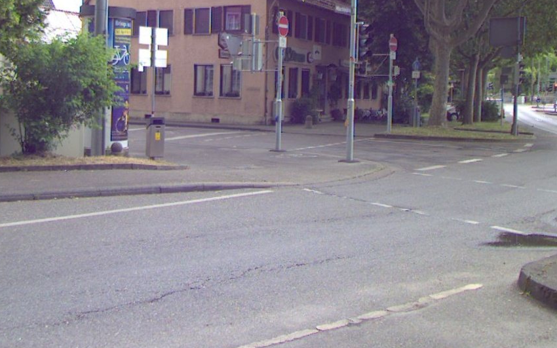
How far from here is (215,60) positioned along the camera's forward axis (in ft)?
109

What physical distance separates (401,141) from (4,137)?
1410cm

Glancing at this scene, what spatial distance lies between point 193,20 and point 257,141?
46.6 ft

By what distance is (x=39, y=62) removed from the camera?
11.0m

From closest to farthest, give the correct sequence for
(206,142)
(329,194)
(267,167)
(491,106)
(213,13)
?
(329,194) → (267,167) → (206,142) → (213,13) → (491,106)

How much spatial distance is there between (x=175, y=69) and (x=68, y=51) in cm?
2331

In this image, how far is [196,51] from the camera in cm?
3377

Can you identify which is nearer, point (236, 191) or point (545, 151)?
point (236, 191)

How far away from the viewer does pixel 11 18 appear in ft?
35.5

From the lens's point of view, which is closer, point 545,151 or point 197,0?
point 545,151

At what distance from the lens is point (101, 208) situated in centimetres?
828

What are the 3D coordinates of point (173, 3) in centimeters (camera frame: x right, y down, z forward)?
(-567, -888, 3411)

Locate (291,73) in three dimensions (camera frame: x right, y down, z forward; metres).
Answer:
(0.67, -5.36, 35.81)

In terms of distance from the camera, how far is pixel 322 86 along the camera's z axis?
129ft

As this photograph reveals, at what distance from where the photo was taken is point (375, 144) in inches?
860

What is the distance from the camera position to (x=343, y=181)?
11.9 metres

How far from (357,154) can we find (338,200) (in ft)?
26.2

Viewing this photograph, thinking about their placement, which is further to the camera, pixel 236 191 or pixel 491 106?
pixel 491 106

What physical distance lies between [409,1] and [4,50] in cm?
2735

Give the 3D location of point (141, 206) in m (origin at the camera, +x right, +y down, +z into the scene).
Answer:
(-1.81, 0.42, 8.45)

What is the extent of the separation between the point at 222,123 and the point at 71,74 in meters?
19.5

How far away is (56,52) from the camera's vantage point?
1118 cm

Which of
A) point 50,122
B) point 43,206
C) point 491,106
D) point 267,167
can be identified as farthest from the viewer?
point 491,106
